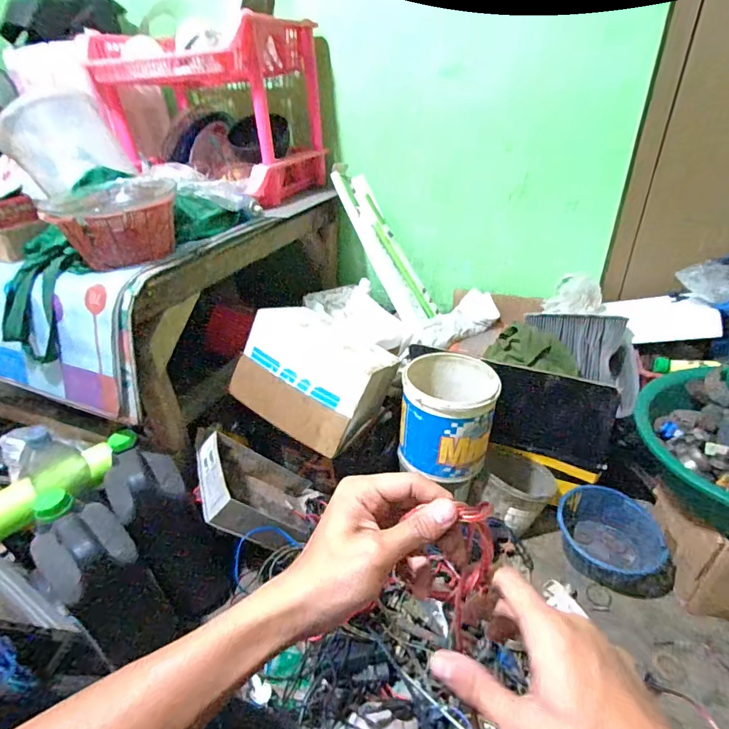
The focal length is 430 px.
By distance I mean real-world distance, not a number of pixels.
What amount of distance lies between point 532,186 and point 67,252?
3.139 ft

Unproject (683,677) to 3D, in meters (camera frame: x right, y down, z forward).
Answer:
(0.503, 0.495, 0.685)

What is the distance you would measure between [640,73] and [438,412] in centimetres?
76.1

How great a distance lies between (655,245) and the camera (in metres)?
0.989

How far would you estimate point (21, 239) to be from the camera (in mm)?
778

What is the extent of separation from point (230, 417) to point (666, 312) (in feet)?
3.169

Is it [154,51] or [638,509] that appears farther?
[154,51]

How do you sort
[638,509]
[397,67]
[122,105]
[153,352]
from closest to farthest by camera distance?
[153,352]
[638,509]
[397,67]
[122,105]

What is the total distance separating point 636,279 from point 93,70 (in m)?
1.328

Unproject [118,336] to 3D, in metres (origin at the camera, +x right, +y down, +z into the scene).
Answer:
(-0.390, -0.044, 0.681)

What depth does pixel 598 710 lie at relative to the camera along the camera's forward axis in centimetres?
21.4

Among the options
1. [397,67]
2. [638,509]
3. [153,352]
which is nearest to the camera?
[153,352]

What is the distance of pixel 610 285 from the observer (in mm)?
1054

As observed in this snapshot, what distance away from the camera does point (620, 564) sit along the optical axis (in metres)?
0.848

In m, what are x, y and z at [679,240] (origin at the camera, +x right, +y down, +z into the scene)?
(0.707, -0.278, 0.969)

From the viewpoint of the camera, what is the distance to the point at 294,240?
3.467 feet

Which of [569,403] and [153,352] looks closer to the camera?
[153,352]

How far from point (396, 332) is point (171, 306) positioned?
1.785 feet

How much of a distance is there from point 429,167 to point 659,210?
1.698 ft

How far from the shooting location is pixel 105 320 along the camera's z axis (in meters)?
0.675

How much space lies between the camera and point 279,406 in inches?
33.07

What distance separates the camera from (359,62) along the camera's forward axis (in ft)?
3.206
